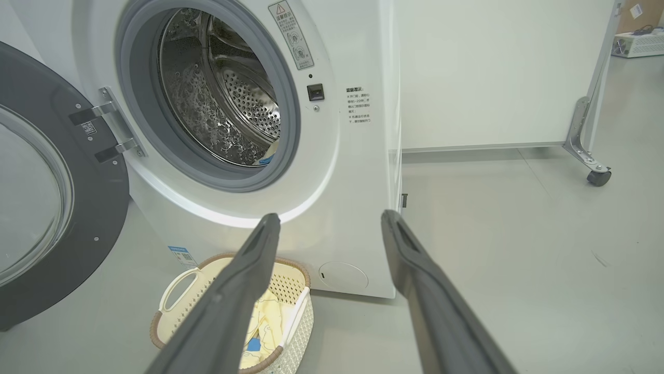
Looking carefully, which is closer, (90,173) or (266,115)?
(90,173)

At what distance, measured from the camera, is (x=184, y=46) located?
1.792 ft

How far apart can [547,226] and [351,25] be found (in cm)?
74.5

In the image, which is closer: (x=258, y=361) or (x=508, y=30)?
(x=258, y=361)

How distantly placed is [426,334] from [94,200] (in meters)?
0.600

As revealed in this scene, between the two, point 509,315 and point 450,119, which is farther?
point 450,119

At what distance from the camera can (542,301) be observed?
0.522m

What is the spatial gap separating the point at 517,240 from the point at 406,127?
50.3 cm

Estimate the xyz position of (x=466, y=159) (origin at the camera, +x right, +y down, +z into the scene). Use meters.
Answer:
(0.533, -0.101, 1.010)

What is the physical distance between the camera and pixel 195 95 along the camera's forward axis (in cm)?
58.3

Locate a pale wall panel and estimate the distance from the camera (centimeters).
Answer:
(493, 72), 80.2 centimeters

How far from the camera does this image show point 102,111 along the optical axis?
0.448 metres

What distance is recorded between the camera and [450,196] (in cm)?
84.8

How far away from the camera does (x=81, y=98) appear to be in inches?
16.56

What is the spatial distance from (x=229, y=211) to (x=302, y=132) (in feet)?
0.885

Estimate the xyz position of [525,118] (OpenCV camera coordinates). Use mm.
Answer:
(664, -230, 862)

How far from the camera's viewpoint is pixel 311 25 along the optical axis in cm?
30.7

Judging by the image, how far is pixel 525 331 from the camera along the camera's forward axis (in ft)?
1.575
